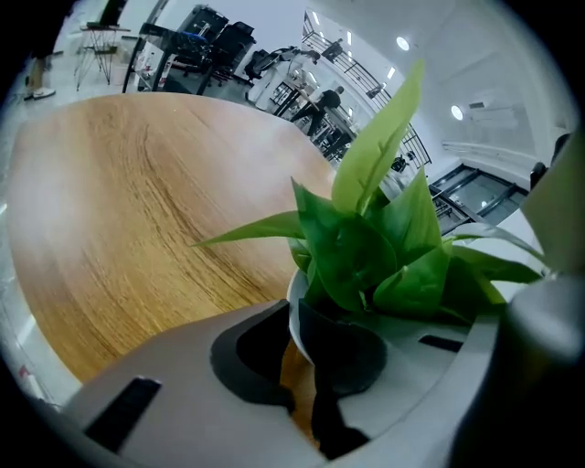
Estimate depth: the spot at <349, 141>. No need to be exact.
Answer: 122 centimetres.
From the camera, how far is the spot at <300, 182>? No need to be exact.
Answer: 32 centimetres.
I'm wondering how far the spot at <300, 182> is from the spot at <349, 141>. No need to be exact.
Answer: 135 centimetres.
